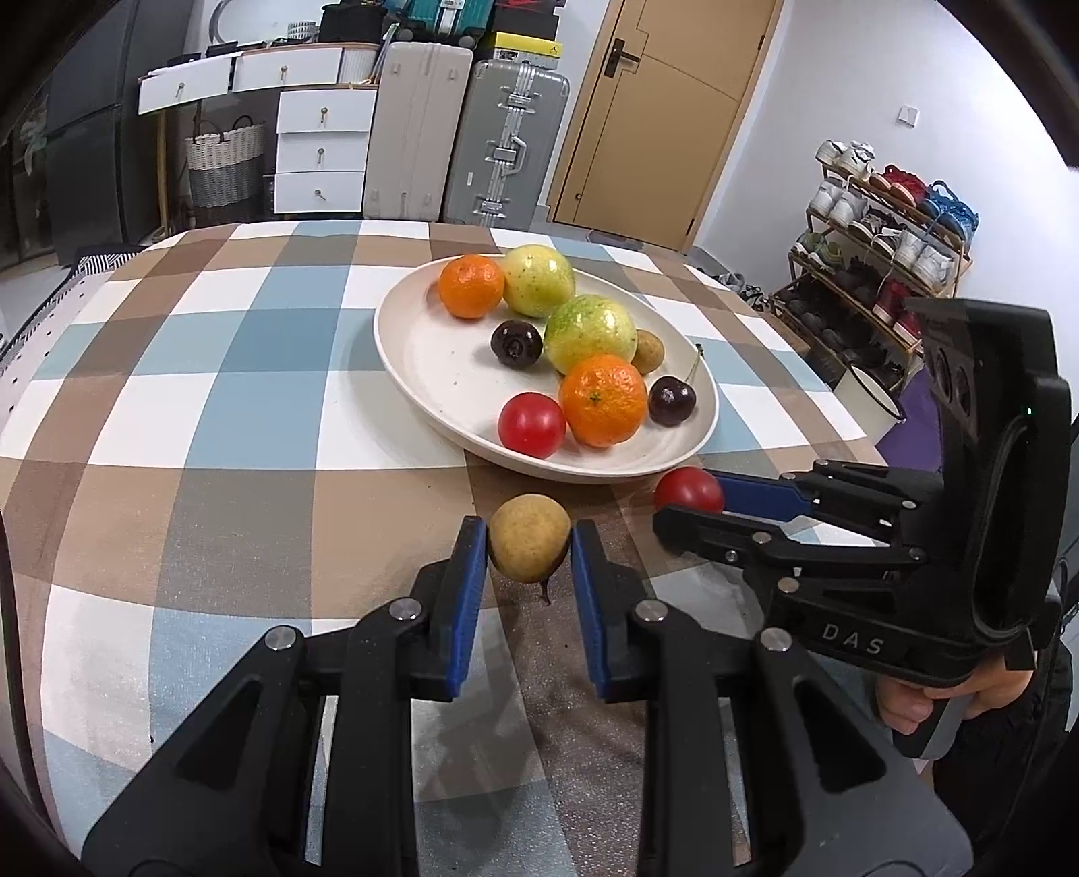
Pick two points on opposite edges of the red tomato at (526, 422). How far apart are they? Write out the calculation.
Physical size ≈ 2.8 cm
Opposite edges: (500, 413), (564, 435)
Size in pixels = √((564 - 500)² + (435 - 413)²) = 68 px
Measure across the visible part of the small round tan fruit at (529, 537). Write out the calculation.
Physical size ≈ 2.6 cm
Opposite edges: (529, 494), (529, 582)
Size in pixels = 582 - 494 = 88 px
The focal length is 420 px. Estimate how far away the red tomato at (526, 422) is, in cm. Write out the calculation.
Depth = focal length × physical size / size in pixels = 420 × 2.8 / 68 = 17.3 cm
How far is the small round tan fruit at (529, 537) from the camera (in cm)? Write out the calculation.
Depth = focal length × physical size / size in pixels = 420 × 2.6 / 88 = 12.4 cm
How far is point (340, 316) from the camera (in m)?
0.23
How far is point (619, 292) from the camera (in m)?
0.29
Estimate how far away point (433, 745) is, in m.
0.10
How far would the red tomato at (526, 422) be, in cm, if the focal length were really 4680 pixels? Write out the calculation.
Depth = focal length × physical size / size in pixels = 4680 × 2.8 / 68 = 192.7 cm
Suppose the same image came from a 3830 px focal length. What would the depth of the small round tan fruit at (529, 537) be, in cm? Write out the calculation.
Depth = focal length × physical size / size in pixels = 3830 × 2.6 / 88 = 113.2 cm
